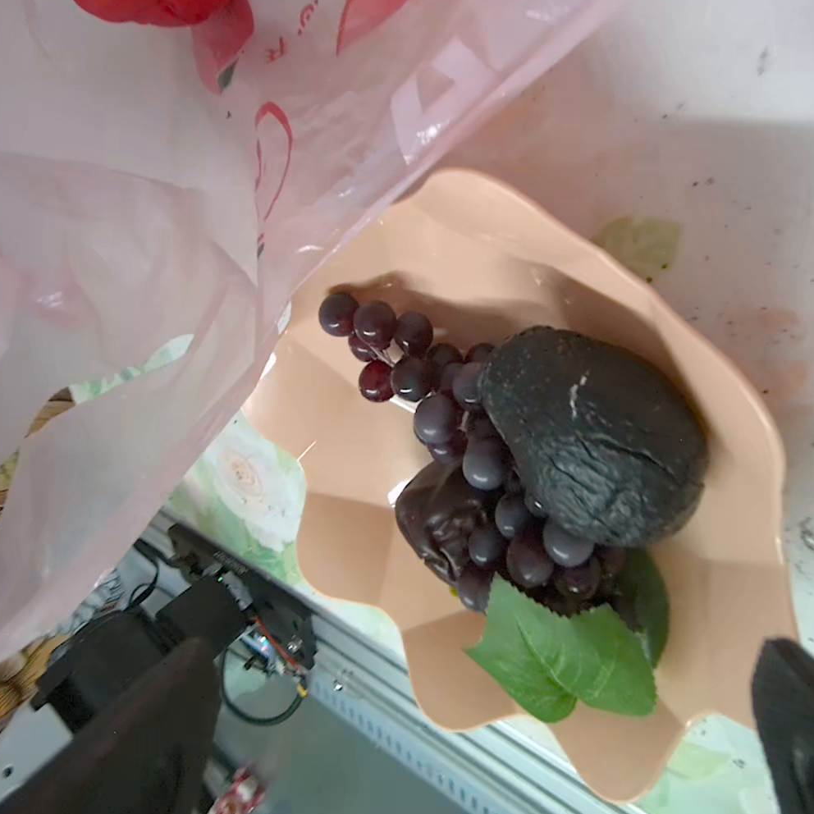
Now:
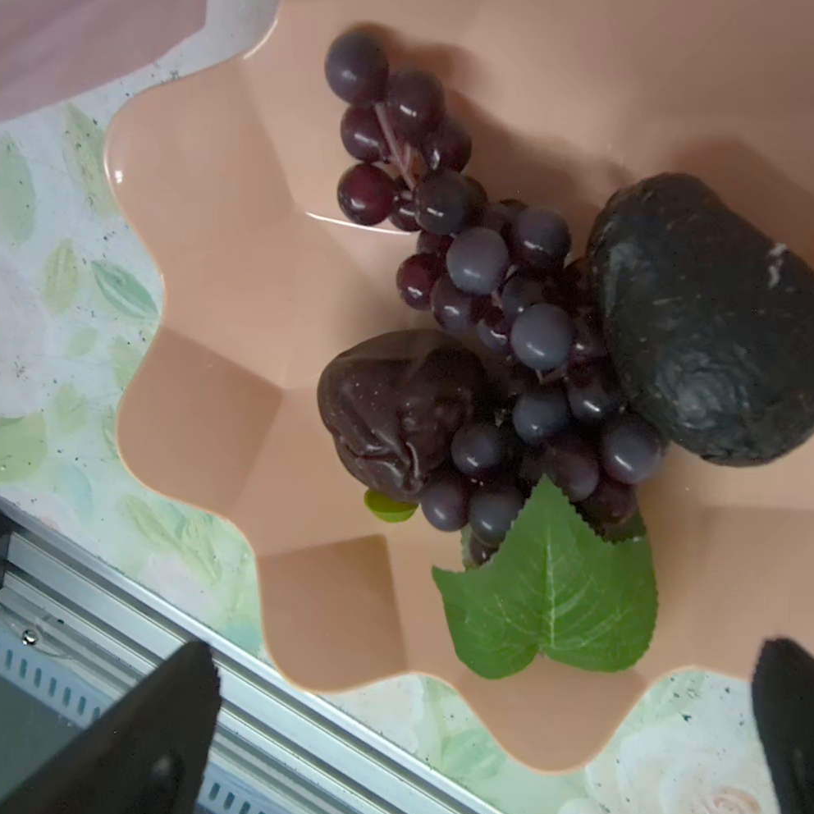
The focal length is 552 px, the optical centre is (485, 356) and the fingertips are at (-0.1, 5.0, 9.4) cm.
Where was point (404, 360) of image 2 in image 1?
[432, 486]
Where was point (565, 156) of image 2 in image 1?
[492, 305]
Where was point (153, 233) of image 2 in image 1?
[282, 438]
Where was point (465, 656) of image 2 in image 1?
[521, 704]
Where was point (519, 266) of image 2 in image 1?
[468, 411]
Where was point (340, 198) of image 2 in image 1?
[361, 389]
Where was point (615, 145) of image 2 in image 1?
[514, 291]
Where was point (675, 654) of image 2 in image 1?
[696, 697]
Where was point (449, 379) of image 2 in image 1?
[461, 495]
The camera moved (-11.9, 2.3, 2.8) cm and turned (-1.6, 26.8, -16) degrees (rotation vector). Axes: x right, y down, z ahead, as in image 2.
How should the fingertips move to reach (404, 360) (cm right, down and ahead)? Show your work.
In image 1: (432, 486)
Lens distortion: small
Without the rotation = (432, 486) rotated by (1.6, -26.8, 16) degrees = (100, 429)
Parallax in x = 100 - 404 = -304 px
Pixels from centre = 100 - 485 = -385 px
Depth = (focal length · move right - pixels from centre · move ahead) / parallax = (552 · (-11.9) - (-385) · 2.8) / (-304) = (-6568.8 - (-1078)) / (-304) = -5490.8 / (-304) = 18.1 cm
Right of the camera = (x - centre x) · depth / focal length = (404 - 485) · 18.1 / 552 = -2.7 cm
Down from the camera = (y - centre y) · depth / focal length = (360 - 356) · 18.1 / 552 = 0.1 cm
From the fingertips = (right, down, depth) - fingertips = (-2.7, 0.1, 18.1) - (-0.1, 5.0, 9.4) = (-2.6, -4.9, 8.7) cm
Between the fingers? no
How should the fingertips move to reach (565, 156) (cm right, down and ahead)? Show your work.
In image 1: (492, 305)
Lens distortion: small
Without the rotation = (492, 305) rotated by (1.6, -26.8, 16) degrees = (237, 248)
Parallax in x = 237 - 565 = -328 px
Pixels from centre = 237 - 485 = -248 px
Depth = (focal length · move right - pixels from centre · move ahead) / parallax = (552 · (-11.9) - (-248) · 2.8) / (-328) = (-6568.8 - (-694.4)) / (-328) = -5874.4 / (-328) = 17.9 cm
Right of the camera ≈ 2.6 cm
Down from the camera ≈ -6.1 cm
From the fingertips = (right, down, depth) - fingertips = (2.6, -6.1, 17.9) - (-0.1, 5.0, 9.4) = (2.7, -11.1, 8.5) cm
Between the fingers? no
